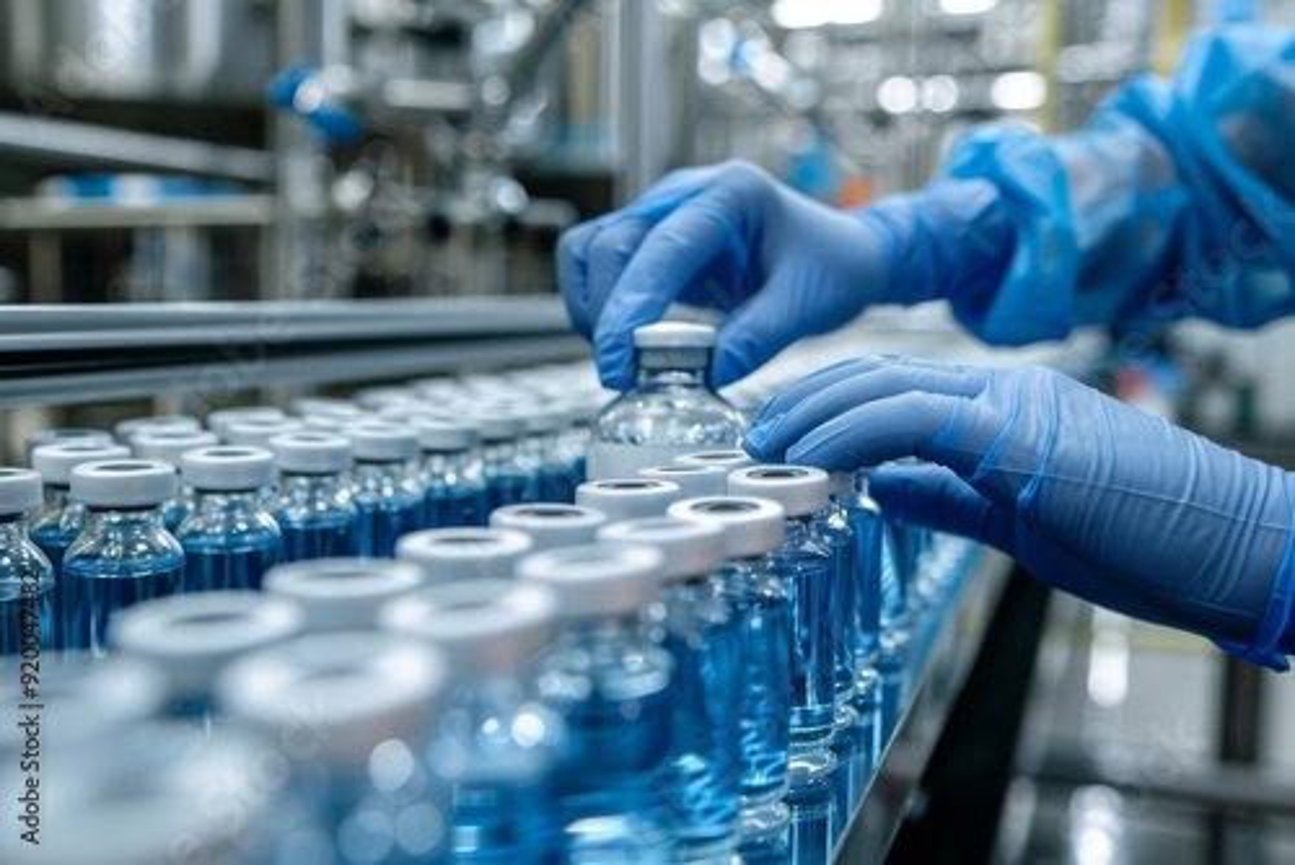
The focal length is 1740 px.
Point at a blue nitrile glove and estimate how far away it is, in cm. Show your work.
Location: (770, 262)
Opposite edges: (563, 283), (1008, 236)
Span in the image = sqrt((1008 - 563)^2 + (283 - 236)^2) = 447 px
True span ≈ 17.4 cm
Depth = focal length * true span / span in the image = 1740 * 17.4 / 447 = 67.7 cm
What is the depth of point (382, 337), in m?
0.751
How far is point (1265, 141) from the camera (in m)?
0.846
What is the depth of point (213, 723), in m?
0.297
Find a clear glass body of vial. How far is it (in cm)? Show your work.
Location: (757, 651)
Opposite edges: (742, 498), (775, 845)
Span in the image = sqrt((775 - 742)^2 + (845 - 498)^2) = 349 px
True span ≈ 8.0 cm
Depth = focal length * true span / span in the image = 1740 * 8.0 / 349 = 39.9 cm
